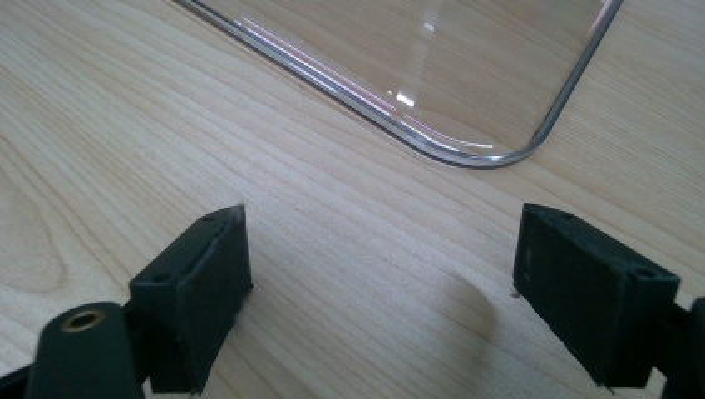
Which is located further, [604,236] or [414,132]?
[414,132]

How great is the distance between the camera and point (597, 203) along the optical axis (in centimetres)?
13.6

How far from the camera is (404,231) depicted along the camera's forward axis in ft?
0.39

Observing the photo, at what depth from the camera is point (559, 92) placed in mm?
169

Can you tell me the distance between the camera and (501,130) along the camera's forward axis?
149 mm

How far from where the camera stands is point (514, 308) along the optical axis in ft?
0.36

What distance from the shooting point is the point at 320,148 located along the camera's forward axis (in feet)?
0.43

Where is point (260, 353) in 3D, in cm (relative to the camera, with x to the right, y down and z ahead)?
(-2.4, 4.0, 9.3)

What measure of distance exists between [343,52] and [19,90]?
0.398 ft

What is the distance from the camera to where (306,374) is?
0.303 feet

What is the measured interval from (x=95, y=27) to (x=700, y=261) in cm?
24.9

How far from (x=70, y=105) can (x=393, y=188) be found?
0.382ft

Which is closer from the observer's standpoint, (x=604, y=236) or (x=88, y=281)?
(x=604, y=236)

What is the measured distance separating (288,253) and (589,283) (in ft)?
0.25

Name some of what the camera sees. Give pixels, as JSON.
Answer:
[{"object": "clear lid", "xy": [433, 57]}]

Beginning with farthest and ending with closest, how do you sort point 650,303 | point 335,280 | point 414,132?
point 414,132, point 335,280, point 650,303

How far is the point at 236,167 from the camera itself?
12.2 centimetres

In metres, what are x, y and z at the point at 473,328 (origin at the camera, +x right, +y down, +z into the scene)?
(0.035, 0.037, 0.104)
